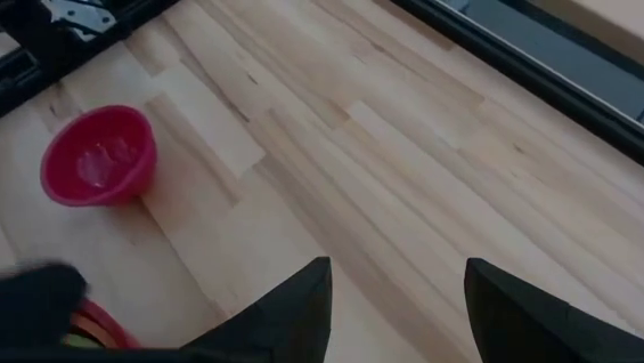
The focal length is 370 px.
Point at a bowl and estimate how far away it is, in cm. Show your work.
Pixel: (99, 160)
Endpoints: (43, 158), (155, 153)
Size in pixels = sqrt((155 - 43)**2 + (158 - 153)**2) = 112 px
Actual size ~ 11.9 cm
Depth = focal length * actual size / size in pixels = 370 * 11.9 / 112 = 39.3 cm
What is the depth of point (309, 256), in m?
0.359
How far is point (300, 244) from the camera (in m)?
0.364
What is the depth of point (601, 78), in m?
0.383
